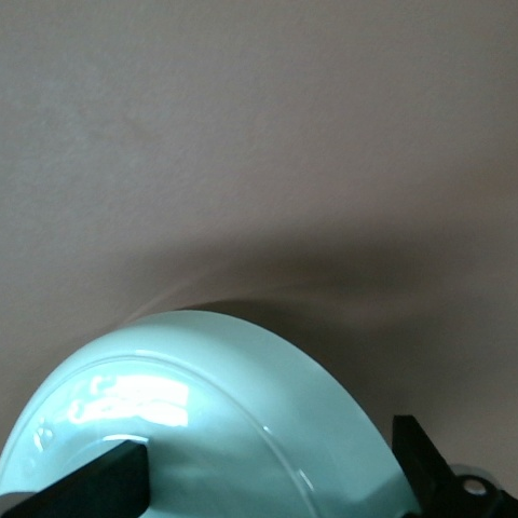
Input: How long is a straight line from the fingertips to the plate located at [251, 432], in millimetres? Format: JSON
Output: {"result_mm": 44}
